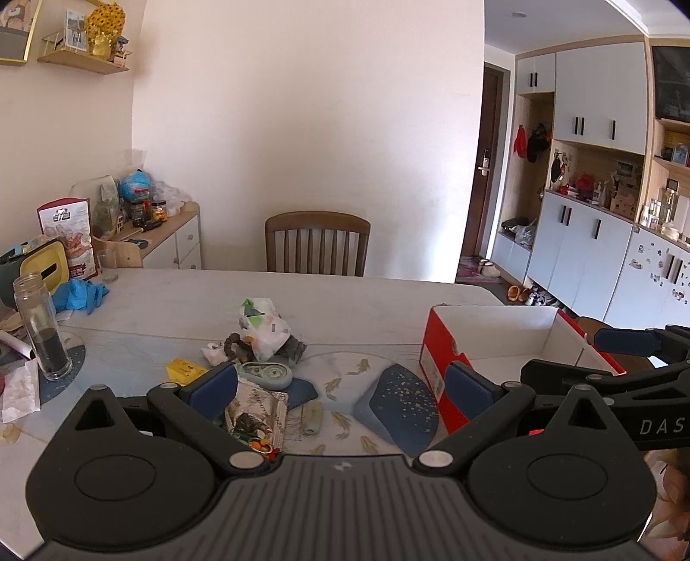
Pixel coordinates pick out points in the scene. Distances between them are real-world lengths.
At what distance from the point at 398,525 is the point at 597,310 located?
2.46 metres

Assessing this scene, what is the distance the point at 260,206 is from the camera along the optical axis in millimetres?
1380

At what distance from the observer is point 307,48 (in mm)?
1096

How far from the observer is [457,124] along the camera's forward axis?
1.30 meters

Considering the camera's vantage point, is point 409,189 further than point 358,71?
Yes

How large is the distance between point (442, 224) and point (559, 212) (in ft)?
4.65

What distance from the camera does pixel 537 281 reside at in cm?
243.3

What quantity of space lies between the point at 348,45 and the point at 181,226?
3.400ft

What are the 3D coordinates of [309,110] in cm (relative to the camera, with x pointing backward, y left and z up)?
(-122.2, 13.7, 75.1)

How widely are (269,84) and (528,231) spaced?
2.52 metres

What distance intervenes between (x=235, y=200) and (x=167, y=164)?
37.7 centimetres

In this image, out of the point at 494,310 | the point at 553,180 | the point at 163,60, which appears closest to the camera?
the point at 494,310

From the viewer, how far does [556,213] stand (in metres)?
2.15

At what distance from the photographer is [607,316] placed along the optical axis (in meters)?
1.63

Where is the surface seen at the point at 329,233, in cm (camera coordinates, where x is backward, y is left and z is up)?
(-142.4, 5.7, 24.0)

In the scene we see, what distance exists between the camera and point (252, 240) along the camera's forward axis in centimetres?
144.0

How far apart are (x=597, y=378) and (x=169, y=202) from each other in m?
1.42

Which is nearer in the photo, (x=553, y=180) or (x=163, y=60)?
(x=163, y=60)

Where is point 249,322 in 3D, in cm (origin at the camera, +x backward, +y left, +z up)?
(-48.3, 14.3, -5.3)

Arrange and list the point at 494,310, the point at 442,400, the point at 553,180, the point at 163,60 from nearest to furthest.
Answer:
the point at 442,400 < the point at 494,310 < the point at 163,60 < the point at 553,180

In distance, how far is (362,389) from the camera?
0.47 metres

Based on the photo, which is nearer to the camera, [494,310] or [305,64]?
[494,310]

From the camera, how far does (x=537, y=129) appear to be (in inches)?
99.43
